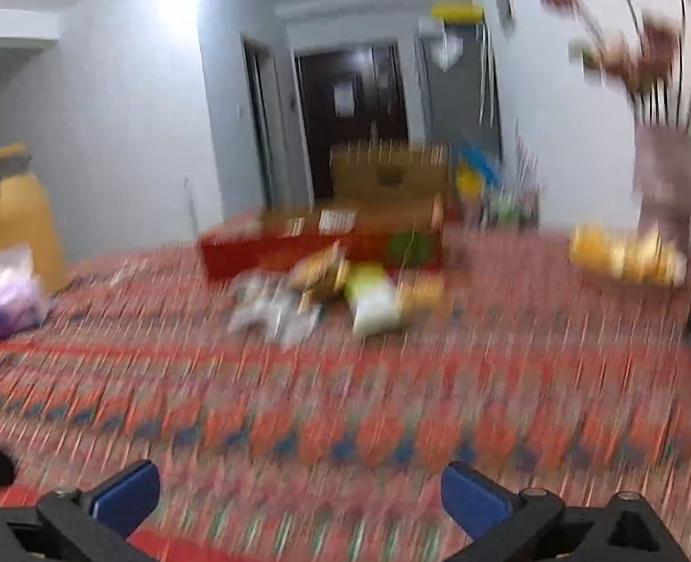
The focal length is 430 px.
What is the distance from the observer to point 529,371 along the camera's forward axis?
307 millimetres

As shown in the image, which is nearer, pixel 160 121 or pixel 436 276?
pixel 436 276

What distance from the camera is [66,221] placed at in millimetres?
3236

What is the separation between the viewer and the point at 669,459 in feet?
0.63

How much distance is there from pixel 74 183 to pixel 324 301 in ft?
11.73

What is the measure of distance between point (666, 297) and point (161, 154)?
319.3 centimetres

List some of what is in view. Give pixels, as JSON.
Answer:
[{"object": "red box", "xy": [318, 245]}]

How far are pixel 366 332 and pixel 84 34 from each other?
148.87 inches

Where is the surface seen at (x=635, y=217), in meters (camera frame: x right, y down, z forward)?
(0.767, -0.205, 0.960)

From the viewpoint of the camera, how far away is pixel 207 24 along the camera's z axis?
9.050 ft

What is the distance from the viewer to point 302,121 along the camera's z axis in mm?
4850

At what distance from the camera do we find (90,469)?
0.23 m

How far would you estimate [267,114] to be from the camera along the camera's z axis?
4.04m

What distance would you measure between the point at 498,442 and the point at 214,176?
118.73 inches

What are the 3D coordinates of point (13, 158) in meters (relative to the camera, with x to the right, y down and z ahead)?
(-0.602, -0.266, 0.616)

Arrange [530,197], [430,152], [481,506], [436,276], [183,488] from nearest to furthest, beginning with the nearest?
[481,506] < [183,488] < [436,276] < [430,152] < [530,197]

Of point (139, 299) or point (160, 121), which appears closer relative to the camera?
point (139, 299)

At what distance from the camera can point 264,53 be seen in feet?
12.96
